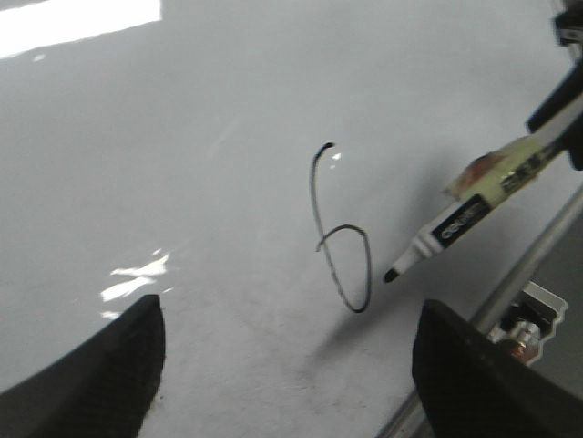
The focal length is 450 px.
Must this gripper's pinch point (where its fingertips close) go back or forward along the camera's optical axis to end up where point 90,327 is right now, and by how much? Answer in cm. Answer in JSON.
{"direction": "forward", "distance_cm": 7.7}

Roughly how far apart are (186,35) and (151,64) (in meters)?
0.027

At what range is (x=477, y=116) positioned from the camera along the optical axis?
37.4 centimetres

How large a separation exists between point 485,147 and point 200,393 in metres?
0.291

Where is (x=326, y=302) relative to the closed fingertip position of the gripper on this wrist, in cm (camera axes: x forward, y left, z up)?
(14.8, -2.1, -2.7)

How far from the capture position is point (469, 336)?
0.093 m

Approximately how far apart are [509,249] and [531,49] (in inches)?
7.85

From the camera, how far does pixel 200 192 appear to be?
230 mm

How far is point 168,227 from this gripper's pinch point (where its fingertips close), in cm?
12.0

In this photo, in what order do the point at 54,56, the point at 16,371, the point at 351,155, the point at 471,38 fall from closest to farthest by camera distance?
the point at 16,371
the point at 54,56
the point at 351,155
the point at 471,38

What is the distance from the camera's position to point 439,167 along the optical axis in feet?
1.113

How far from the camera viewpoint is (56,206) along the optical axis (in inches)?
7.64

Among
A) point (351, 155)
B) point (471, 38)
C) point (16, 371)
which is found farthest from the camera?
point (471, 38)

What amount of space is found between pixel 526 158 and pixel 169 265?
18.9 centimetres

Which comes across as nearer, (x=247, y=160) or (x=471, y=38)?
(x=247, y=160)

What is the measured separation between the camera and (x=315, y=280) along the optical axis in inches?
10.30

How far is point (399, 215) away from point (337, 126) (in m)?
0.076

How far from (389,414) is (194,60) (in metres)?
0.237

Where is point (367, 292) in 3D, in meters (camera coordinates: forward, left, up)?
(0.283, -0.047, -0.058)

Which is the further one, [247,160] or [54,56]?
[247,160]

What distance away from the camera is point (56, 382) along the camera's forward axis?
0.073 metres

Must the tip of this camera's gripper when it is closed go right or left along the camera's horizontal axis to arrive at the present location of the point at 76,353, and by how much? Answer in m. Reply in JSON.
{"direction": "left", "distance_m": 0.039}

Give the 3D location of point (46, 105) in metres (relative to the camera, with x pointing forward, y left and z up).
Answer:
(0.197, 0.107, 0.041)

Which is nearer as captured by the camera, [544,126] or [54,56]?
[54,56]

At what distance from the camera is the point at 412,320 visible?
0.988 ft

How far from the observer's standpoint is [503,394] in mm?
74

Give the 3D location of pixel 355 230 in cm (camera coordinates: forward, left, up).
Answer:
(28.5, -4.0, -1.9)
